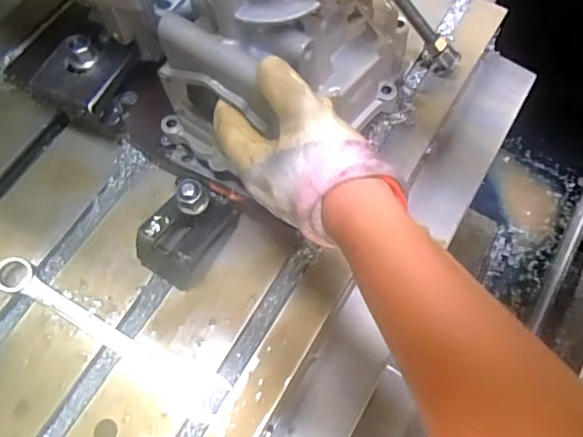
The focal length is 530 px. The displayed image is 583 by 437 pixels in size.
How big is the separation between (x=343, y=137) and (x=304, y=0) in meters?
0.12

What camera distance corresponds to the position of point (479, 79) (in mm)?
728

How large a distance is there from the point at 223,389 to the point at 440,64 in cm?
45.1

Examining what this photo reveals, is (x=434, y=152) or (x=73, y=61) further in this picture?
(x=434, y=152)

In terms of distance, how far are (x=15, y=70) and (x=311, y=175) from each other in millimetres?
463

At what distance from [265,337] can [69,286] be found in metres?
0.21

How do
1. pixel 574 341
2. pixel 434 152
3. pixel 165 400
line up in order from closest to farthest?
pixel 165 400
pixel 434 152
pixel 574 341

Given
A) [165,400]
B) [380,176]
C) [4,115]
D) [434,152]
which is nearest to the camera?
[380,176]

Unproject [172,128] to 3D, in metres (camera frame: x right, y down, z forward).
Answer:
(-0.118, -0.090, 0.533)

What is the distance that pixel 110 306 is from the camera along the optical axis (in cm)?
54.5

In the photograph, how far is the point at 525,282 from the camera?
0.99 meters

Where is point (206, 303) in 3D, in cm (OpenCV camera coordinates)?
(-8.6, 8.7, 54.6)

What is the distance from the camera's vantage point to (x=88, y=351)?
52.8 cm

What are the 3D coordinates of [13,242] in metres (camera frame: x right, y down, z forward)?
(-0.290, 0.025, 0.567)

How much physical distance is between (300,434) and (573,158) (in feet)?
3.03

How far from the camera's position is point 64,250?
56.9cm

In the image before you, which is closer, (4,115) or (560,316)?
(4,115)

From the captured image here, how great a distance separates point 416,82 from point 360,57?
18.6 centimetres

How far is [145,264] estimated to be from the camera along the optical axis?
0.55 m

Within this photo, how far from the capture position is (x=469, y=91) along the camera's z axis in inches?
28.57

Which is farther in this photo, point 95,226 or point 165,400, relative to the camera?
point 95,226

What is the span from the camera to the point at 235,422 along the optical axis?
49.9 centimetres

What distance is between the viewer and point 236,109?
1.366 feet
